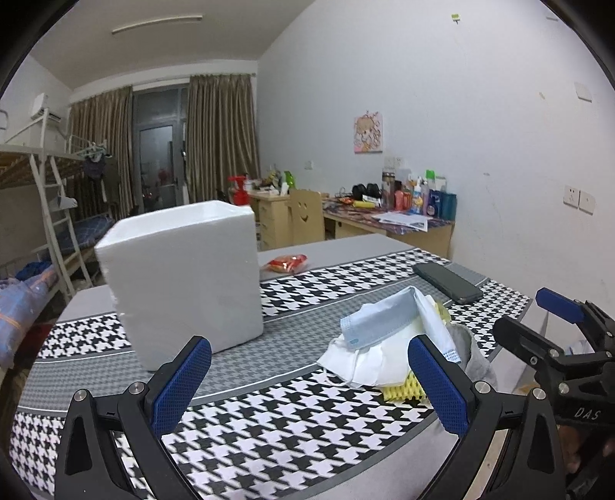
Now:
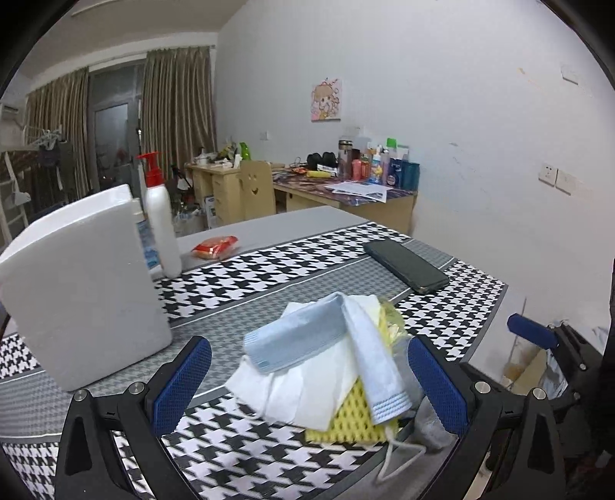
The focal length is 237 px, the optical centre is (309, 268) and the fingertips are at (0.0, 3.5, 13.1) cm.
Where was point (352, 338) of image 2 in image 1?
[423, 315]
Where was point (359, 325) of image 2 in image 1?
[427, 307]
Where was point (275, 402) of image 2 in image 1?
[360, 372]
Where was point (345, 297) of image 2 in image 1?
[416, 289]
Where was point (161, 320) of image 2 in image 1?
[260, 312]
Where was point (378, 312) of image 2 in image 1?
[434, 305]
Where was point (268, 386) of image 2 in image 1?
[354, 361]
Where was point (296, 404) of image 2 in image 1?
[377, 371]
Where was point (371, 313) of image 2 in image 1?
[432, 304]
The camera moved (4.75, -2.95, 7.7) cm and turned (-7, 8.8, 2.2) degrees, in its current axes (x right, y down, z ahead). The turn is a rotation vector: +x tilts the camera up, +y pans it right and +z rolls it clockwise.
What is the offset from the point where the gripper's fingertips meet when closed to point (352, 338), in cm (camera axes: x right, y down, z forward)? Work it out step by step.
Same point in image 1: (423, 315)
Lens distortion: large, but it has little effect on this depth
Corrected for the turn = (423, 315) rotated by (7, -8.8, -2.2) degrees = (381, 280)
Disparity in y = 280 - 338 = -58 px
Pixels from centre = 280 - 268 = 12 px
Depth = (focal length * move down - pixels from centre * move ahead) / disparity = (237 * (-2.95) - 12 * 7.7) / (-58) = (-699.15 - 92.4) / (-58) = -791.55 / (-58) = 13.6 cm
Right of the camera ~ 2.6 cm
Down from the camera ~ 4.2 cm
Offset = (right, down, depth) - fingertips = (2.6, 4.2, 13.6) - (0.0, 3.5, 13.1) = (2.6, 0.7, 0.5) cm
Between the fingers? maybe
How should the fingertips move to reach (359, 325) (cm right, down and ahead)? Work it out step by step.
Same point in image 1: (427, 307)
Lens distortion: large, but it has little effect on this depth
Corrected for the turn = (427, 307) rotated by (7, -8.8, -2.2) degrees = (384, 273)
Disparity in y = 273 - 325 = -52 px
Pixels from centre = 273 - 268 = 5 px
Depth = (focal length * move down - pixels from centre * move ahead) / disparity = (237 * (-2.95) - 5 * 7.7) / (-52) = (-699.15 - 38.5) / (-52) = -737.65 / (-52) = 14.2 cm
Right of the camera ~ 3.1 cm
Down from the camera ~ 3.6 cm
Offset = (right, down, depth) - fingertips = (3.1, 3.6, 14.2) - (0.0, 3.5, 13.1) = (3.1, 0.1, 1.1) cm
Between the fingers? maybe
